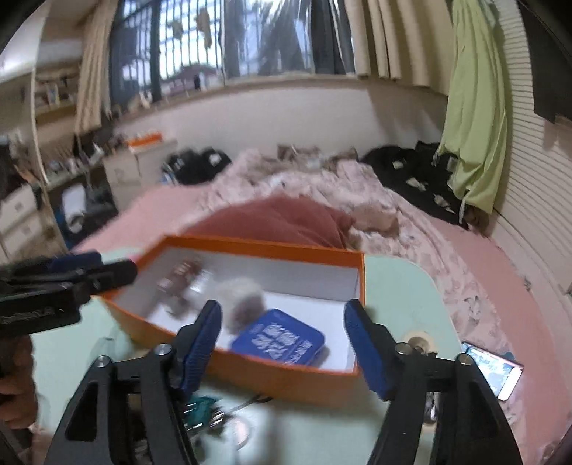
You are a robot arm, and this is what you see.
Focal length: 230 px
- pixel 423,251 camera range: 54.6 centimeters
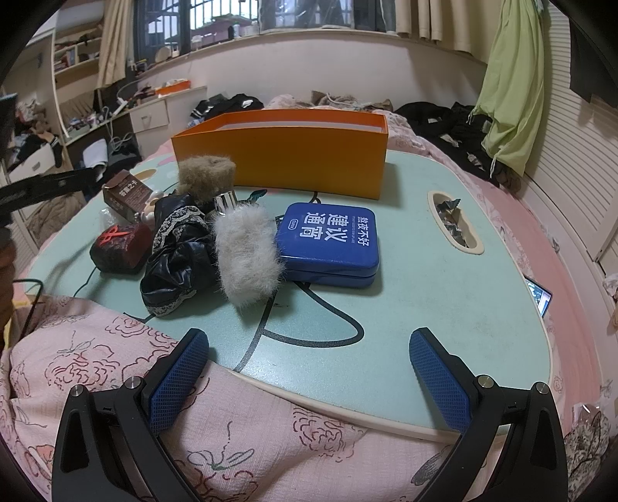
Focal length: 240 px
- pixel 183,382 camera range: 7.7 centimeters
